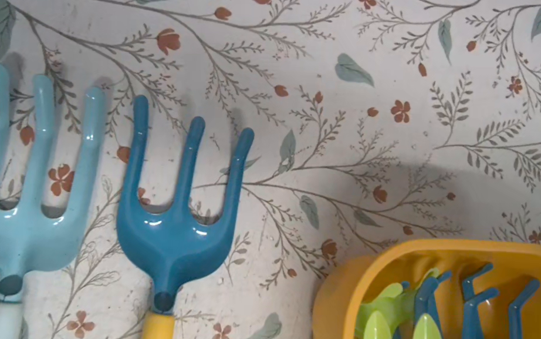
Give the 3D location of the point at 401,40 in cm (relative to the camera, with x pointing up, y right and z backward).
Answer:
(8.7, 9.3, -31.1)

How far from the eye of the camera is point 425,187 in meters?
0.299

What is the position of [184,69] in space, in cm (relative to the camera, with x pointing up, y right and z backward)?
(5.9, -5.6, -25.3)

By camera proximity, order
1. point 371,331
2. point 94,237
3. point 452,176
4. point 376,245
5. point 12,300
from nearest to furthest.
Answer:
point 12,300, point 94,237, point 371,331, point 376,245, point 452,176

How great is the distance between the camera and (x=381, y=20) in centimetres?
30.7

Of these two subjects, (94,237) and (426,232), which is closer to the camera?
(94,237)

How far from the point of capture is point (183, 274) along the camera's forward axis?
0.735ft

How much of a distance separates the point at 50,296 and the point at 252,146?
0.147 meters

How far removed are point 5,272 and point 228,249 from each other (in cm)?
12.3

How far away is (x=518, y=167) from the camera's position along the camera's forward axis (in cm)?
32.9

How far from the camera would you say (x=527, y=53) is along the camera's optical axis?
349 millimetres

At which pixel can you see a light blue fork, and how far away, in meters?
(26, 210), 0.202 meters

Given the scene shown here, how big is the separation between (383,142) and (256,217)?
10.7 cm

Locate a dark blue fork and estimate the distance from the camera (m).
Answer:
[180,222], 0.231 m

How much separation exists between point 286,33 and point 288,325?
182 mm

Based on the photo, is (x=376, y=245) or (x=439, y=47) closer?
(x=376, y=245)

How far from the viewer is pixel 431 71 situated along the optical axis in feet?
1.034

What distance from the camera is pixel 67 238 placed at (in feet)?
0.667

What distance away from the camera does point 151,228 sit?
0.223 m
